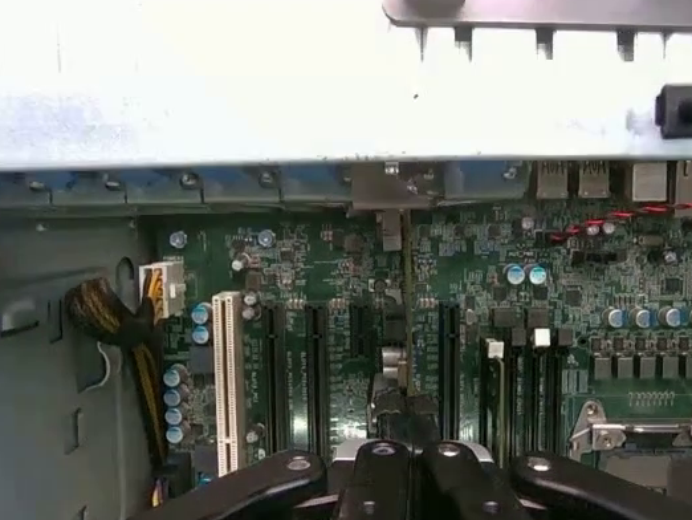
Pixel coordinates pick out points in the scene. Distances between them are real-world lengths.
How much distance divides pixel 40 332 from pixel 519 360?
0.189m

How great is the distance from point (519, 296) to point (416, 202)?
0.126 meters

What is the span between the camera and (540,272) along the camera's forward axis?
22.7cm

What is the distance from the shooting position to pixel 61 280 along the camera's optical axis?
0.189 meters

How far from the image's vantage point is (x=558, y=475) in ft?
0.313

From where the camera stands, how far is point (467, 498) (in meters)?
0.088

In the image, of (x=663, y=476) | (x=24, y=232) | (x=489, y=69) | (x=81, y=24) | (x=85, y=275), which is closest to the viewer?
(x=489, y=69)

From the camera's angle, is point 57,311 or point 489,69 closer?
point 489,69

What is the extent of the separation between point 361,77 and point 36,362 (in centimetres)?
15.1

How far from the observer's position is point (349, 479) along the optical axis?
9.9 cm

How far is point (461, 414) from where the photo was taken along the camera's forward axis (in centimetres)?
24.2

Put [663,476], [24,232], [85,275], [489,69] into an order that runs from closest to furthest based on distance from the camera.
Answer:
1. [489,69]
2. [24,232]
3. [85,275]
4. [663,476]

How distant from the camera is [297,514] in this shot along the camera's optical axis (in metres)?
0.096

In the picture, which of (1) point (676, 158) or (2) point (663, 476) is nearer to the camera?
(1) point (676, 158)

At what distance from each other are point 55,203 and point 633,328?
0.232 m

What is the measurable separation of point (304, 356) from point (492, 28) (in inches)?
7.12

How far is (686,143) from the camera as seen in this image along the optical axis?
87 mm

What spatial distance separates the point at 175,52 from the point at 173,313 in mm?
128

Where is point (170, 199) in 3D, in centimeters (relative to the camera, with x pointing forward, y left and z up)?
(13.5, 4.5, 1.5)

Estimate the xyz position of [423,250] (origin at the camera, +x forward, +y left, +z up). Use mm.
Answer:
(238, -36, 5)

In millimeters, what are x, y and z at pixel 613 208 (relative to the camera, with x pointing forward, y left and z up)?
(227, -120, 23)

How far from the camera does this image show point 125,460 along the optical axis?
231 mm

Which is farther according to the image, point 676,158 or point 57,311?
point 57,311
